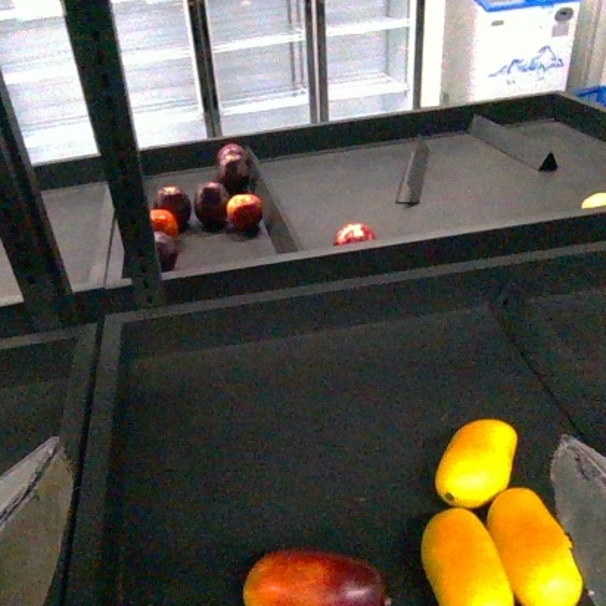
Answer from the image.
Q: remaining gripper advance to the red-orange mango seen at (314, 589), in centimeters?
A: 23.7
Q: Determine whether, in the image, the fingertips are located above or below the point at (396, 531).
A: above
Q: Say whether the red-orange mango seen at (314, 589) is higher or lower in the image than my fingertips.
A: lower
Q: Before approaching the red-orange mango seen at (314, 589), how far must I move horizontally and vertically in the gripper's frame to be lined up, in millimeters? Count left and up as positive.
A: [-47, -374]
